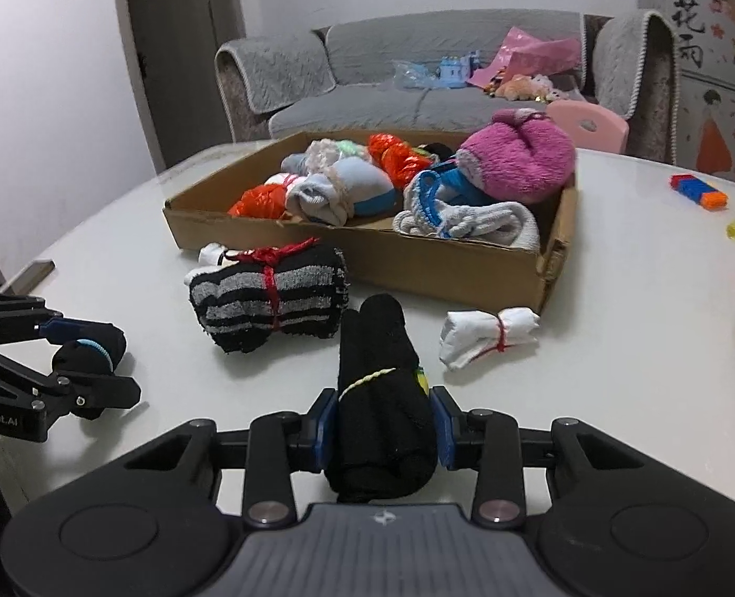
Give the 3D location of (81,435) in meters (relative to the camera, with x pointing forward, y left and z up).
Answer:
(0.179, 0.174, -0.081)

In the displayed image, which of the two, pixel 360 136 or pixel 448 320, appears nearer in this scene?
pixel 448 320

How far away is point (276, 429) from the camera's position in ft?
0.310

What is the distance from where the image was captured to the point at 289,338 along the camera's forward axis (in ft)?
0.735

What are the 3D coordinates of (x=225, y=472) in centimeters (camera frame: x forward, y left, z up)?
(15.5, 6.4, -7.7)

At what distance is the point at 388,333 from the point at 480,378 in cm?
5.5

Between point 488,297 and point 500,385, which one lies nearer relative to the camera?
point 500,385

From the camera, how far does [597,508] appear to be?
0.160 feet

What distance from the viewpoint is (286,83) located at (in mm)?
1391

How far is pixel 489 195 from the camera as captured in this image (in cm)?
25.3

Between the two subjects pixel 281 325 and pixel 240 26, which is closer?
pixel 281 325

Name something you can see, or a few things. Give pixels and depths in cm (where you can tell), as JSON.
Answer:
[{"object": "black-and-grey striped roll", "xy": [271, 304], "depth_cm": 19.7}, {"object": "orange-blue toy", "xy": [699, 191], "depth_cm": 29.2}, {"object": "yellow band", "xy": [370, 377]}, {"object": "red band", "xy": [501, 341]}]

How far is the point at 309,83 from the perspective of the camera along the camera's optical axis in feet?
4.938

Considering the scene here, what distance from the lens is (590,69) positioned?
1124mm

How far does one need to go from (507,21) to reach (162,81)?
2.032 meters

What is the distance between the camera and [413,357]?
0.499 ft

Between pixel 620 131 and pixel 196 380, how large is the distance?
2.705 ft

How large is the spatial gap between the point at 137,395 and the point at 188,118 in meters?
2.470
